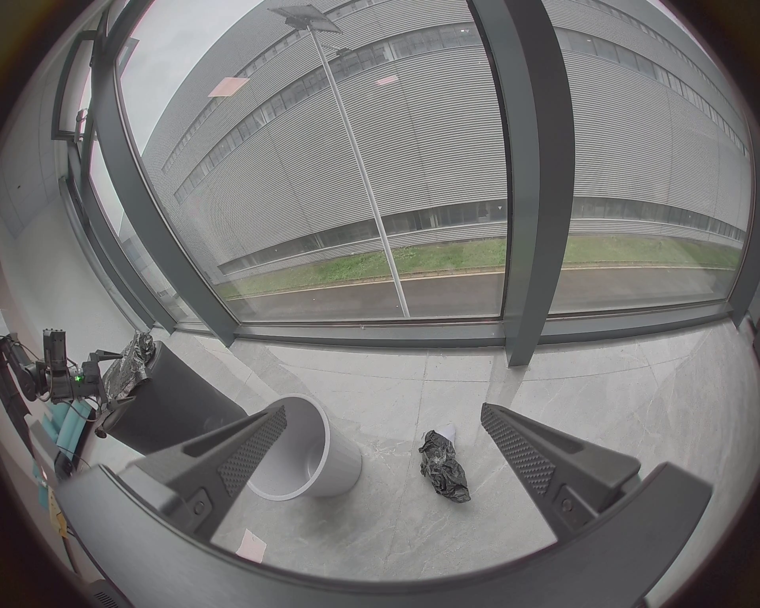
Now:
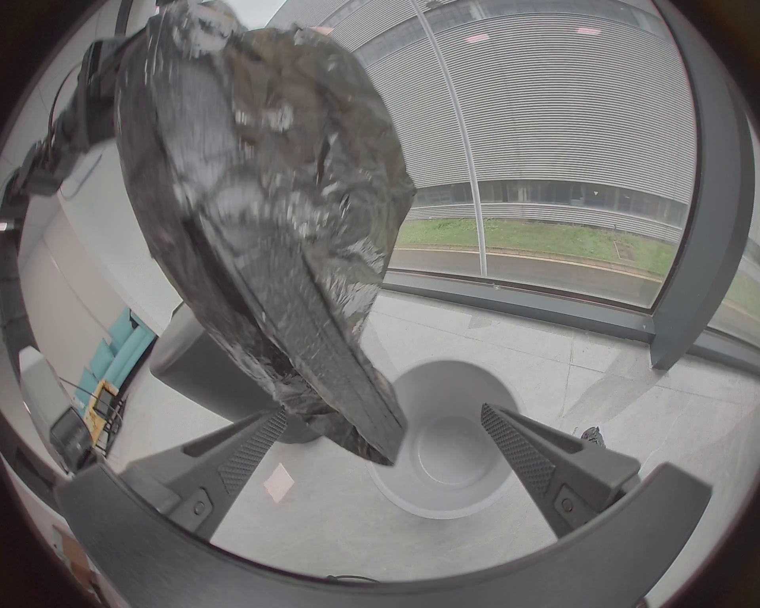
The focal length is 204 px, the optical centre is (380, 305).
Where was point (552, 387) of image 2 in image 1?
[409, 402]
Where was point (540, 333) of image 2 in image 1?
[401, 358]
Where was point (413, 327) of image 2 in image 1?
[305, 370]
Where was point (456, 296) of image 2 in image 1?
[335, 339]
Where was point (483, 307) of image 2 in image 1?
[357, 345]
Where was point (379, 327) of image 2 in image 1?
[280, 374]
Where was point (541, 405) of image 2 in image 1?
[401, 417]
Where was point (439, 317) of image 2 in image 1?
[324, 358]
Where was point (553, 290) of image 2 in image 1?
[409, 321]
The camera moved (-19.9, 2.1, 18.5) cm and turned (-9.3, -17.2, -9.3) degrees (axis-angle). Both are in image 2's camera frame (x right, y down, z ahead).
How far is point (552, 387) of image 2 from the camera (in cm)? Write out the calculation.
Same point in image 1: (409, 402)
Lens distortion: too large to triangulate
Estimated depth ≈ 38.4 cm
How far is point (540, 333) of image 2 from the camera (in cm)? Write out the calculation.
Same point in image 1: (401, 358)
Lens distortion: too large to triangulate
Estimated depth ≈ 48.6 cm
